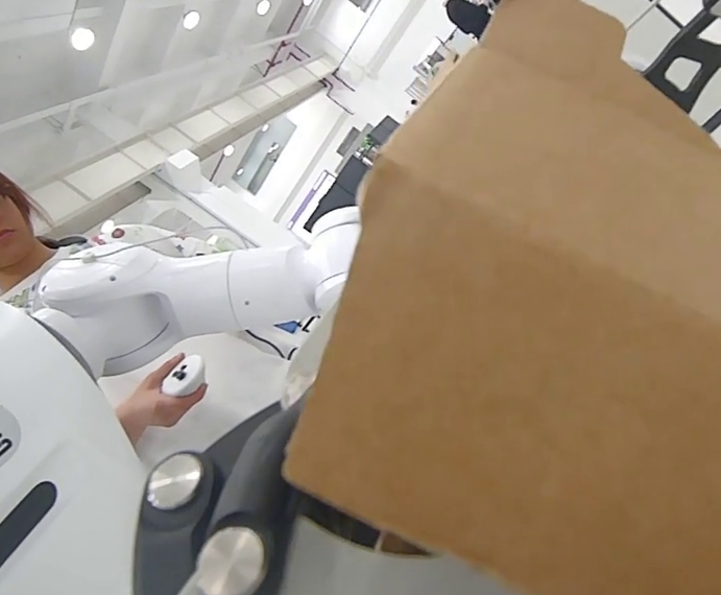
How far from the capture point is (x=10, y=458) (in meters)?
0.388

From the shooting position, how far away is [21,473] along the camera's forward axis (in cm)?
39.2

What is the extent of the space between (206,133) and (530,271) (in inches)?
266.52

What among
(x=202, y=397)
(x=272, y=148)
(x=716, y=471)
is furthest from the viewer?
(x=272, y=148)

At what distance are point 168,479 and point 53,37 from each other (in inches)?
225.82

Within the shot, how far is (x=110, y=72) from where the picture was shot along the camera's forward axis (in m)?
5.203

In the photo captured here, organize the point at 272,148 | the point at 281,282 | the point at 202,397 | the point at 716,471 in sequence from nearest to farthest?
the point at 716,471 < the point at 281,282 < the point at 202,397 < the point at 272,148

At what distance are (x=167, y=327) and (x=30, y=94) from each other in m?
5.474

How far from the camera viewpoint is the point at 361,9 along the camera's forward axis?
5.727m

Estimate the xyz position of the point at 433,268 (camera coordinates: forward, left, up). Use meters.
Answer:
(0.062, -0.009, 0.004)

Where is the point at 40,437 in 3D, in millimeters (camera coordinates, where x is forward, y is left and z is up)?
(408, 233, -100)

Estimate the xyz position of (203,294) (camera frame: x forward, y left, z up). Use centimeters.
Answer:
(56.3, 16.6, 0.7)

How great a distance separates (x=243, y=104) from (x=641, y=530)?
22.995 ft

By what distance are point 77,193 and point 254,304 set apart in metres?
5.633

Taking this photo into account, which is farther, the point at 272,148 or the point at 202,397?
the point at 272,148

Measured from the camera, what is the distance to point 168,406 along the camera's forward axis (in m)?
0.891

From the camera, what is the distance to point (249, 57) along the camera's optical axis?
6406 millimetres

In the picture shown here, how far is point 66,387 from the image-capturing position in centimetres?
45.5

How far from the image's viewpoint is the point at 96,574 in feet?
1.398

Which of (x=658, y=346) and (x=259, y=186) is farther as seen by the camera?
(x=259, y=186)

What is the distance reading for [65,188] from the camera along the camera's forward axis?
533.2 centimetres

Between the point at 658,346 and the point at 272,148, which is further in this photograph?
the point at 272,148
